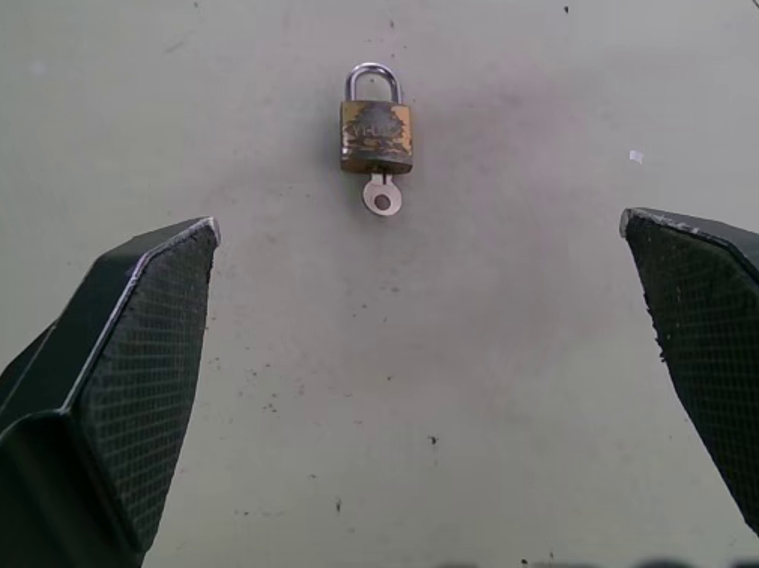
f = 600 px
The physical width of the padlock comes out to 2.4 cm.
